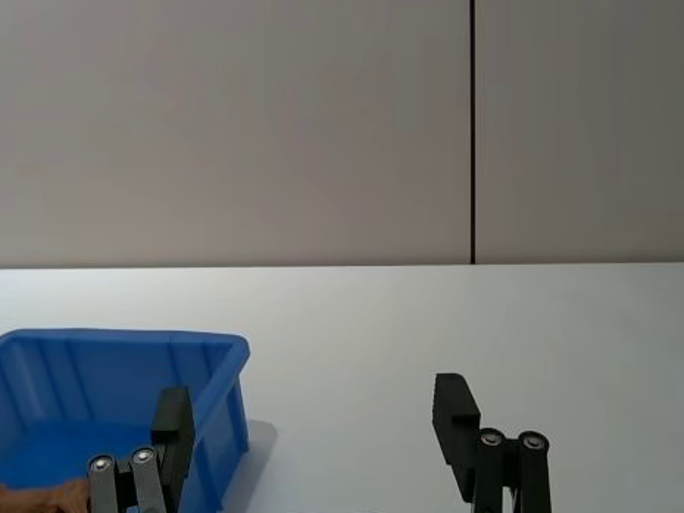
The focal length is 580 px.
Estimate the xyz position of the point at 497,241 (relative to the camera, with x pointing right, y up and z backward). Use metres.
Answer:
(0.150, 0.014, -0.574)

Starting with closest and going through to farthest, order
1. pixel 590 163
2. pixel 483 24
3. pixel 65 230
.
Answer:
pixel 483 24 < pixel 590 163 < pixel 65 230

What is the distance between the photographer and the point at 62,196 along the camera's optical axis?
623mm

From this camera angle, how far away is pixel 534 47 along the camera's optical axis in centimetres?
49.9

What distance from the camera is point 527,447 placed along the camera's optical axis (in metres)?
0.151

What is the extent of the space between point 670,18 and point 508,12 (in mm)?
122

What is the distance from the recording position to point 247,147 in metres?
0.573

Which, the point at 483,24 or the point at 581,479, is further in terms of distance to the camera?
the point at 483,24

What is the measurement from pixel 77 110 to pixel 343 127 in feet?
0.918

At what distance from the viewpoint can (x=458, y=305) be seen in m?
0.510

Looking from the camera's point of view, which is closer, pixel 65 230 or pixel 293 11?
pixel 293 11

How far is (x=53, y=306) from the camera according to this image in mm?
565

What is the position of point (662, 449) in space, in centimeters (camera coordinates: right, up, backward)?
(18.2, -11.0, -34.4)

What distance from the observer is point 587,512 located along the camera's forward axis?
308 millimetres

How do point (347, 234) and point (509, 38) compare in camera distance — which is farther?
point (347, 234)

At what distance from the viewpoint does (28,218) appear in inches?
25.22

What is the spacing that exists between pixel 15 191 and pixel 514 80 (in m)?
0.539

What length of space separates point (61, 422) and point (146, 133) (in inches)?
12.18

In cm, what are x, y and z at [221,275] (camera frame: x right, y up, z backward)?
(-12.7, -2.0, -60.2)

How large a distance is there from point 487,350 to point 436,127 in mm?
212

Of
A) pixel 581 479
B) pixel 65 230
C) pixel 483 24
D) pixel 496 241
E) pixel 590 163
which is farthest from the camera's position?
pixel 65 230

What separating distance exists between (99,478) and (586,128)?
49.4 cm

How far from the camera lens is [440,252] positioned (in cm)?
58.7
